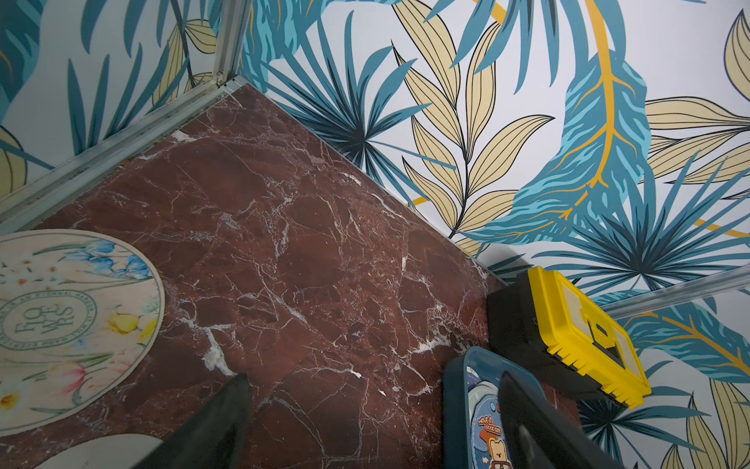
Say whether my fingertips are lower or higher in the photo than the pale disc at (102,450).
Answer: Higher.
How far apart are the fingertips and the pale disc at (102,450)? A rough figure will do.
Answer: 31 cm.
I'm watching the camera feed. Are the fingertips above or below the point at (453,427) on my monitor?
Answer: Above.
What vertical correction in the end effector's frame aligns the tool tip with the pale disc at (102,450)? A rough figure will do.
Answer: Down: 18 cm.
